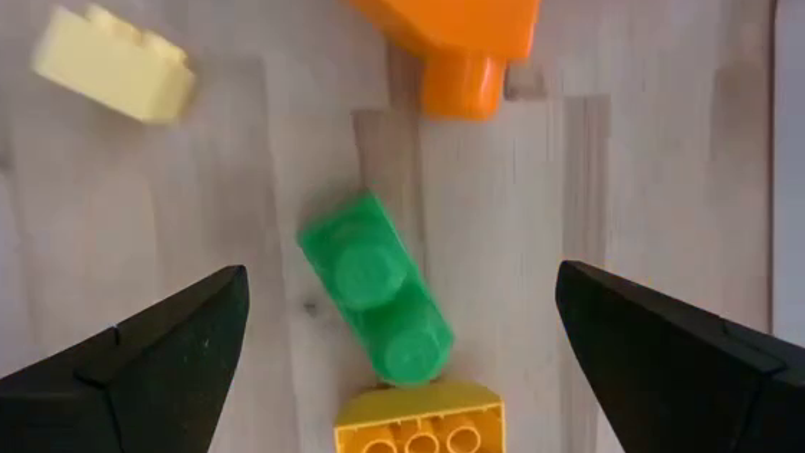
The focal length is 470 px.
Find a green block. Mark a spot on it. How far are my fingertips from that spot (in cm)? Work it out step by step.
Where the fingertips would meet: pixel (416, 289), depth ~ 10.9 cm
Green block: pixel (351, 243), depth ~ 14.2 cm
Forward = object depth - fingertip depth = 14.2 - 10.9 = 3.3 cm
Right of the fingertips ~ -1.7 cm
Down from the fingertips ~ -0.8 cm
Total distance = sqrt(forward**2 + right**2 + down**2) = sqrt(3.3**2 + (-1.7)**2 + (-0.8)**2) = 3.8 cm
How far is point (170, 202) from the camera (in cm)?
16.8
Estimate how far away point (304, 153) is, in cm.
17.1
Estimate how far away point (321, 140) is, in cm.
17.0
